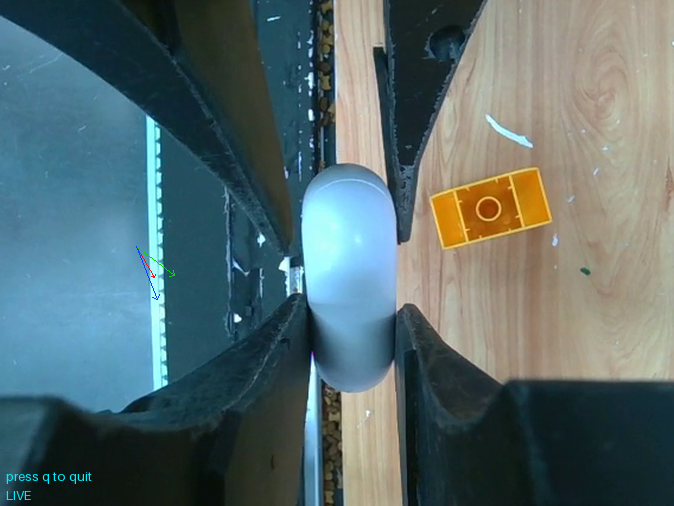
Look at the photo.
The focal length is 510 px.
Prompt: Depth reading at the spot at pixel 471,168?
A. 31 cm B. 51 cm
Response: A

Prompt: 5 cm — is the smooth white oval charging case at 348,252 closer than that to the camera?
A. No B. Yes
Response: A

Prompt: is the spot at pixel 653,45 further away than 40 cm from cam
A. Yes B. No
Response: B

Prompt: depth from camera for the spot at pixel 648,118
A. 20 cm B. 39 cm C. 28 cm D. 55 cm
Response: C

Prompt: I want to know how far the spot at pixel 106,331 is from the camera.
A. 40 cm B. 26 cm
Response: A

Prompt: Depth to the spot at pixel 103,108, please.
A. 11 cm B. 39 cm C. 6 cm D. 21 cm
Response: B

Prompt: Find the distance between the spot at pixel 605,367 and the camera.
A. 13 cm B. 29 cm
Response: B

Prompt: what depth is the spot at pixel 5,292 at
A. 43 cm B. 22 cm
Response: A

